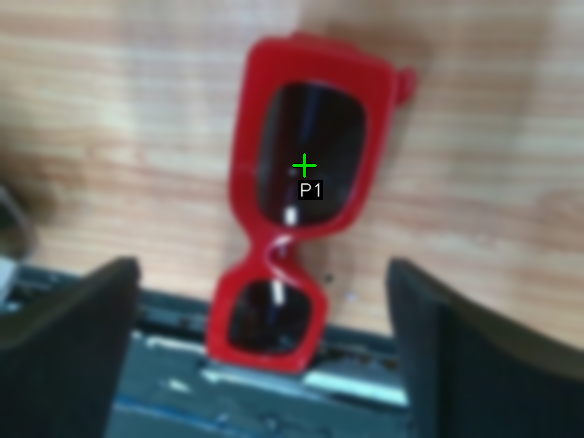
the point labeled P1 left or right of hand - Right.
